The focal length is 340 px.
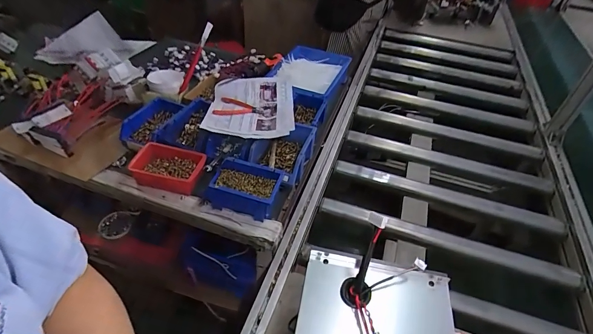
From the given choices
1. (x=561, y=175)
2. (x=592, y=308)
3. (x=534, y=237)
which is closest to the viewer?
(x=592, y=308)

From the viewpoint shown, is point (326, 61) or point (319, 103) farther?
point (326, 61)

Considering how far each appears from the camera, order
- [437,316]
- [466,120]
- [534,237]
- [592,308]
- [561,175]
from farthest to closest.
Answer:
[534,237], [466,120], [561,175], [592,308], [437,316]

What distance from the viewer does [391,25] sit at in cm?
157.6

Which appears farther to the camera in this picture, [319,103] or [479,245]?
[319,103]

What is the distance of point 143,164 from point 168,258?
0.359 meters

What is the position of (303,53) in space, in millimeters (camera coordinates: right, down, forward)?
(24, -392, 1173)

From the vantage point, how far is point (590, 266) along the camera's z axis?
0.736m

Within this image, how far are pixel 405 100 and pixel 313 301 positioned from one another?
3.108 feet

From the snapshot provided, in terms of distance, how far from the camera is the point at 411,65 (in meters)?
1.415

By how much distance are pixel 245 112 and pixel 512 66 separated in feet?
3.944

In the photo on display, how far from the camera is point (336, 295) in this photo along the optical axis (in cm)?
46.9

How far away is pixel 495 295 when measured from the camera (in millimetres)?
795

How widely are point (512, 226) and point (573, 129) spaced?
560 millimetres

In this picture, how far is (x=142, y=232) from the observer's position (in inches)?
43.53

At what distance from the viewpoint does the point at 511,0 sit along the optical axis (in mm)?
1936

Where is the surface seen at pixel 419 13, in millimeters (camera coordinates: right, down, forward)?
(600, -750, 1654)

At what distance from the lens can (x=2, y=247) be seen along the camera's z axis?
227 mm

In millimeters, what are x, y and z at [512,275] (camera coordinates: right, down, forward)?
(489, 246, 770)

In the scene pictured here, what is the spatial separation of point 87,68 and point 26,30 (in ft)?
2.999

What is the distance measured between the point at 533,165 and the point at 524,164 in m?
0.025

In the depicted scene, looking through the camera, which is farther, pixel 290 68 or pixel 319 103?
pixel 290 68

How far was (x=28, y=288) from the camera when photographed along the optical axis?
0.252m
